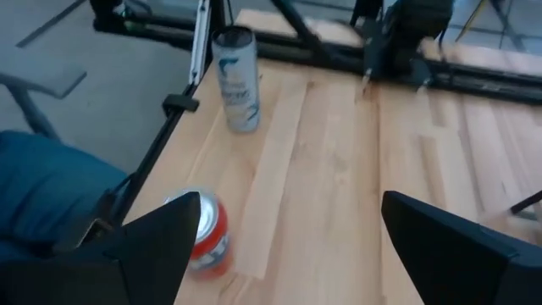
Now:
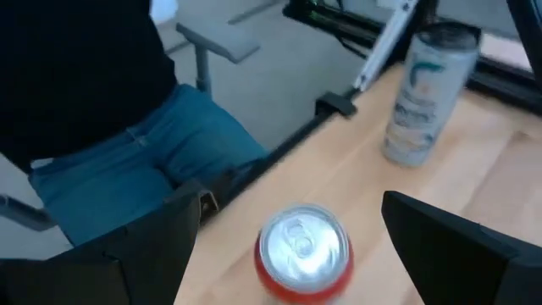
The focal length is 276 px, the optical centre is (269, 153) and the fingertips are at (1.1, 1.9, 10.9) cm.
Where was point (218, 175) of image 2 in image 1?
[96, 206]
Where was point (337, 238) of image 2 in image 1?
[211, 202]
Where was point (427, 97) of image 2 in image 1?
[238, 81]
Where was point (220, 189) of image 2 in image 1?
[106, 213]
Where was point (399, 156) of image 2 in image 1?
[241, 126]
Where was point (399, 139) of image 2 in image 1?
[235, 115]
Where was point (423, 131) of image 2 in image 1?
[248, 103]
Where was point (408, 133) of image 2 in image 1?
[239, 108]
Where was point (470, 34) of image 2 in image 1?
[245, 31]
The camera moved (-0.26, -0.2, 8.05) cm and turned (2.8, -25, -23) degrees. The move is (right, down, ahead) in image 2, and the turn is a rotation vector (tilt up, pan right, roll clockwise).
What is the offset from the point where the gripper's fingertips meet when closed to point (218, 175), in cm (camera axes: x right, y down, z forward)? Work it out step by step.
Same point in image 1: (96, 206)
Lens distortion: small, but the point shifts too little to triangulate reliably
Depth by eye ≈ 30.2 cm
Right of the camera = (x - centre x) × depth / focal length = (218 - 269) × 30.2 / 276 = -5.6 cm
Down from the camera = (y - centre y) × depth / focal length = (175 - 153) × 30.2 / 276 = 2.4 cm
From the fingertips = (right, down, depth) - fingertips = (-5.6, 2.4, 30.2) - (1.1, 1.9, 10.9) = (-6.7, 0.5, 19.3) cm
Between the fingers? no
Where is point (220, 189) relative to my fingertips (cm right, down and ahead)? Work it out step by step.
Same point in image 1: (106, 213)
Lens distortion: small
Without the rotation = (106, 213) rotated by (-2.8, 25, 23) degrees = (228, 180)
Parallax in y = 180 - 189 = -9 px, too small to triangulate
Depth by eye ≈ 30.4 cm
Right of the camera = (x - centre x) × depth / focal length = (220 - 269) × 30.4 / 276 = -5.4 cm
Down from the camera = (y - centre y) × depth / focal length = (189 - 153) × 30.4 / 276 = 4.0 cm
From the fingertips = (right, down, depth) - fingertips = (-5.4, 4.0, 30.4) - (1.1, 1.9, 10.9) = (-6.5, 2.1, 19.5) cm
Between the fingers? no
